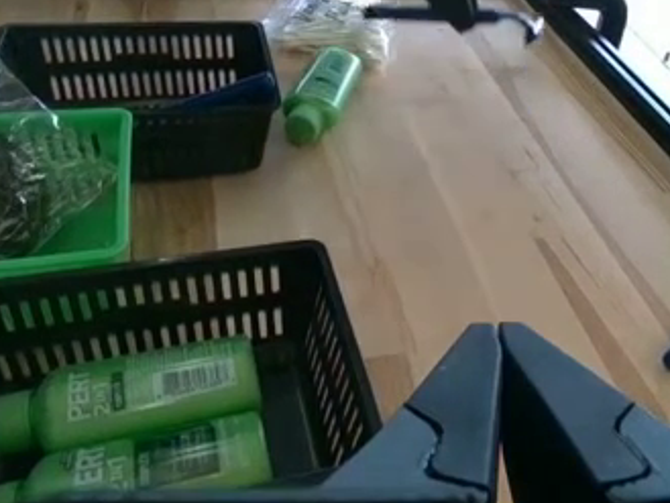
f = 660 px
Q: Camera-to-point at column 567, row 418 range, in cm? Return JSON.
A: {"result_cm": 6.8}
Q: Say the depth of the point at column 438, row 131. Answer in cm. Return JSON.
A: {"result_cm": 46.2}
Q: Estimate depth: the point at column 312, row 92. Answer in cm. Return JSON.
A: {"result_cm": 44.6}
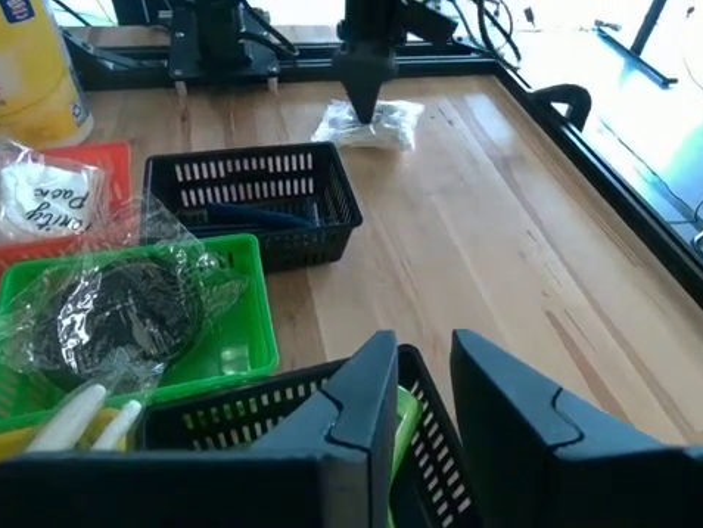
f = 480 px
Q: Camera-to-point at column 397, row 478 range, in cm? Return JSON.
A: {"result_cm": 28.0}
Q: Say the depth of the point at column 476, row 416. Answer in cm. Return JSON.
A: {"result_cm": 8.3}
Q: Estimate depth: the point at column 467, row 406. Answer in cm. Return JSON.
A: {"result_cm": 8.9}
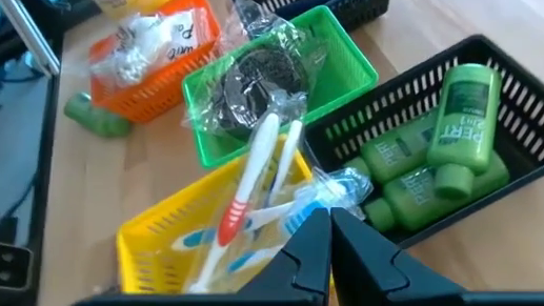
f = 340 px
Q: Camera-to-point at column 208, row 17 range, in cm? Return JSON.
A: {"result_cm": 38.8}
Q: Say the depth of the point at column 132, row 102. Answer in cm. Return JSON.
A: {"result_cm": 37.4}
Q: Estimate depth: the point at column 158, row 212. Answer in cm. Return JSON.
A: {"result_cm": 27.0}
